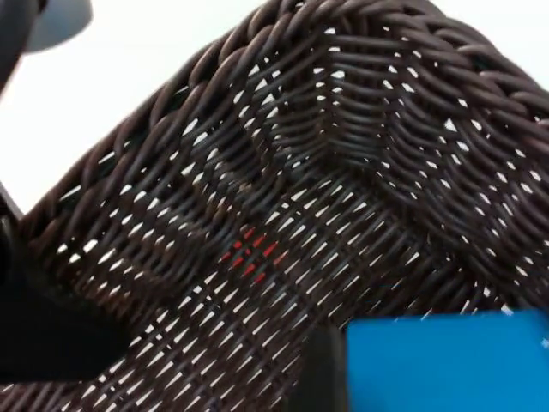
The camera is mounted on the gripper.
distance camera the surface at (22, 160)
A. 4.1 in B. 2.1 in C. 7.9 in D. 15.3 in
D
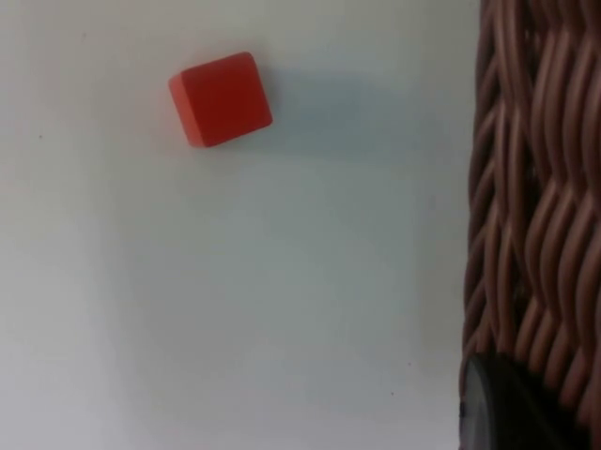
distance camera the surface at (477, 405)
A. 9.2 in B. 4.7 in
B
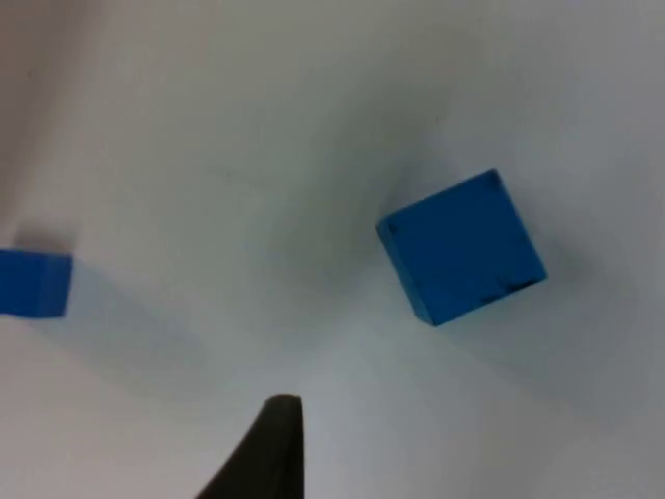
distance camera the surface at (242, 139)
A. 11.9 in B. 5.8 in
A
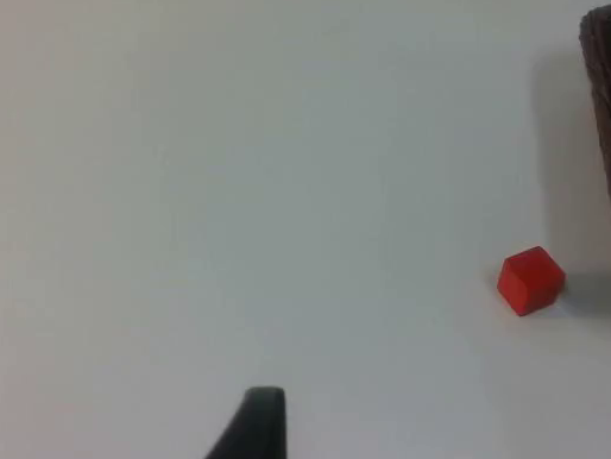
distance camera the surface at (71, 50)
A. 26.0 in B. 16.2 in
A
